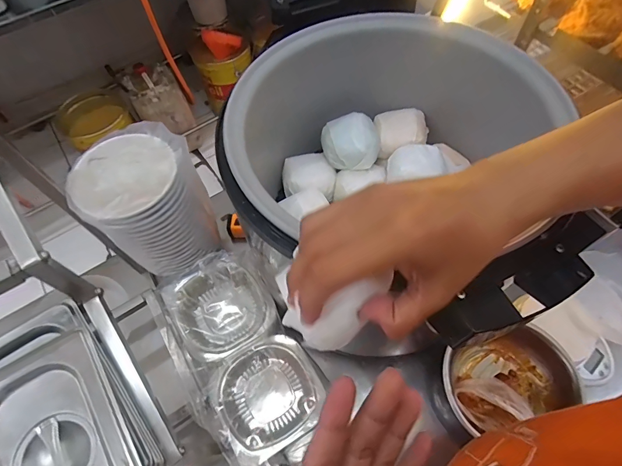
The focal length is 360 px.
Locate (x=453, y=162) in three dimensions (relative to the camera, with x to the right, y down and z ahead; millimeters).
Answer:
(211, -104, 533)

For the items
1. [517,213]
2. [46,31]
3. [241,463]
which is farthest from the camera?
[46,31]

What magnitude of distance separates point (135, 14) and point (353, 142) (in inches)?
74.03

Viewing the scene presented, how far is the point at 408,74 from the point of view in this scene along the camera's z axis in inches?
20.82

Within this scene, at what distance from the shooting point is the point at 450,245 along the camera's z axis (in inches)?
7.72

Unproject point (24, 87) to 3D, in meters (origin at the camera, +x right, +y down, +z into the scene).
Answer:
(-1.404, -0.714, 1.819)

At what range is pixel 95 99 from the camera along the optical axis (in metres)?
1.583

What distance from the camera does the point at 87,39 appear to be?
6.053 feet

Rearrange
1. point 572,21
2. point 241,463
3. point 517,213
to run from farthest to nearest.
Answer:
point 572,21 > point 241,463 > point 517,213

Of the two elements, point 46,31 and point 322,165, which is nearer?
point 322,165

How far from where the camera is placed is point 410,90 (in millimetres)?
545

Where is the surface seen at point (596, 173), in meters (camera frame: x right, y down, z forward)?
(0.175, -0.036, 0.219)

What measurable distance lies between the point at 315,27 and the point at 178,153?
239 millimetres

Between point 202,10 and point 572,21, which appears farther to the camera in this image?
point 202,10

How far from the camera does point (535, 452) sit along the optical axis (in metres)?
0.246

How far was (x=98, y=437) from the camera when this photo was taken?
296mm

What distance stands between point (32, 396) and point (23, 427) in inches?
0.94

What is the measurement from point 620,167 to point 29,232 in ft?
1.384

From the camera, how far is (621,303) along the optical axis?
58.0 cm

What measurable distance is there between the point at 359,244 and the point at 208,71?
1882 millimetres

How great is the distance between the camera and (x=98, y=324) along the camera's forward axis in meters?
0.349

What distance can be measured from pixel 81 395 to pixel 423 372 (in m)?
0.447

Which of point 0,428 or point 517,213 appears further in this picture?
point 0,428
